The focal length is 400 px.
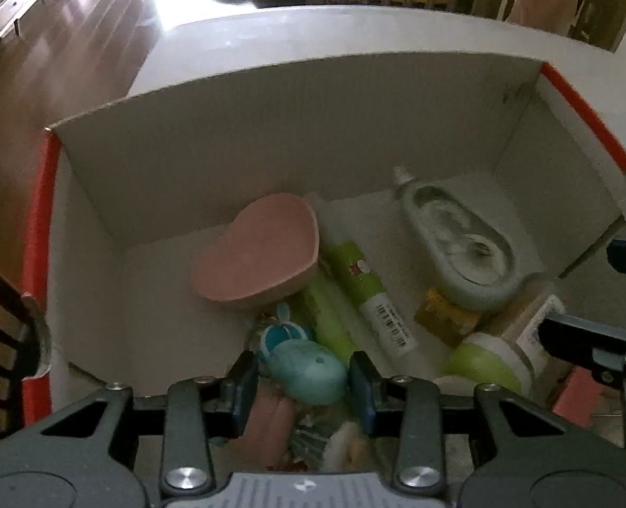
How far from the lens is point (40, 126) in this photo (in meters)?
1.42

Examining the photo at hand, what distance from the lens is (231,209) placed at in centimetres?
24.0

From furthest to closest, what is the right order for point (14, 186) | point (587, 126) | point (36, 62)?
point (36, 62) > point (14, 186) > point (587, 126)

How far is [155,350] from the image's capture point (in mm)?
206

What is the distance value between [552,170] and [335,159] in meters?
0.14

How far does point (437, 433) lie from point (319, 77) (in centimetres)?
16.4

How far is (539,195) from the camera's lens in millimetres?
237

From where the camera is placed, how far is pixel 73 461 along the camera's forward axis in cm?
5.5

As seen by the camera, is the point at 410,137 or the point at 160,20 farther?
the point at 160,20

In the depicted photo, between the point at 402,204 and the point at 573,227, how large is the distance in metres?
0.11

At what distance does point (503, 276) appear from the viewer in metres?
0.19

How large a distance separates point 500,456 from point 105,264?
200 millimetres

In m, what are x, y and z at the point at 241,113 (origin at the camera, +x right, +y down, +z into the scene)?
(-0.035, -0.069, 0.184)

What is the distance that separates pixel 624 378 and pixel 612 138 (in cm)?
14.2

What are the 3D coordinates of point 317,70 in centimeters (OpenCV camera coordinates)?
(0.2, -8.8, 17.6)

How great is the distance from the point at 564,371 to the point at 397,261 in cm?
12.3

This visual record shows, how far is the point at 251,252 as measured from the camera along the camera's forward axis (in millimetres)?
212

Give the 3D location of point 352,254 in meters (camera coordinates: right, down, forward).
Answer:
(0.022, 0.000, 0.223)

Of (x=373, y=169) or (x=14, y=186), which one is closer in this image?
(x=373, y=169)

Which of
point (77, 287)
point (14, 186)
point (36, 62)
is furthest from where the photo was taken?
point (36, 62)

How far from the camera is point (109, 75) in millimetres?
1592

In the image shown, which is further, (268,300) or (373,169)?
(373,169)

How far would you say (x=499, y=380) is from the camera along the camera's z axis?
0.16m
